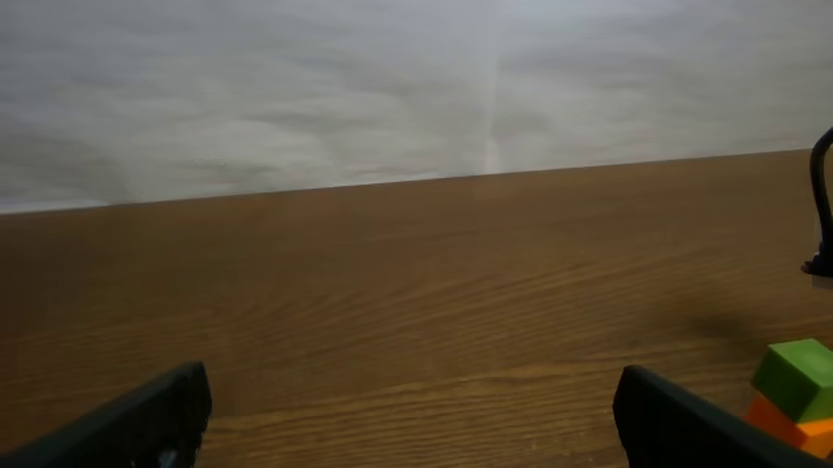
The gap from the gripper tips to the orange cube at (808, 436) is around 235 millimeters.
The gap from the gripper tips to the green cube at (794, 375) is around 226 millimeters.
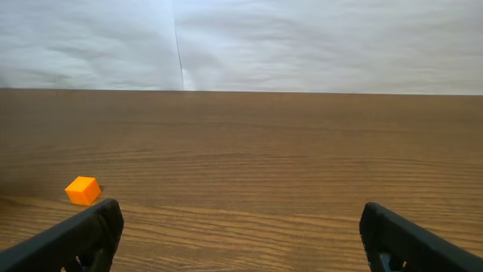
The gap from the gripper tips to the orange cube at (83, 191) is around 300 millimeters.
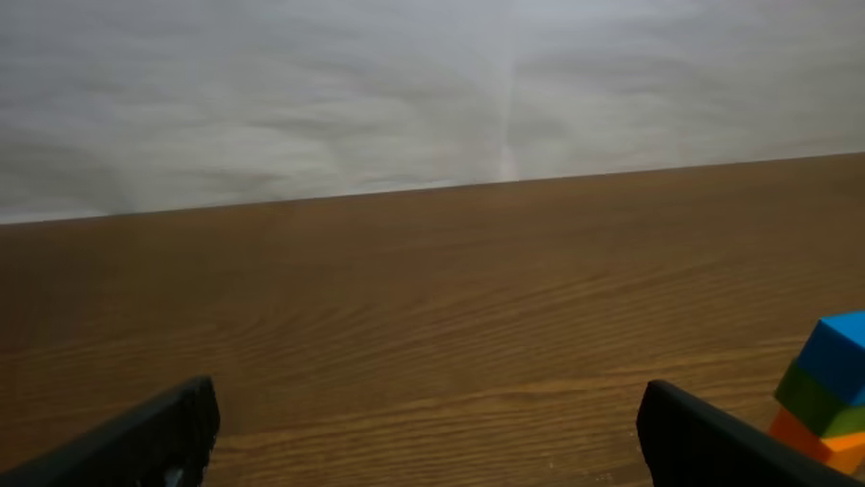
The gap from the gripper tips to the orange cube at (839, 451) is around 234 millimeters.
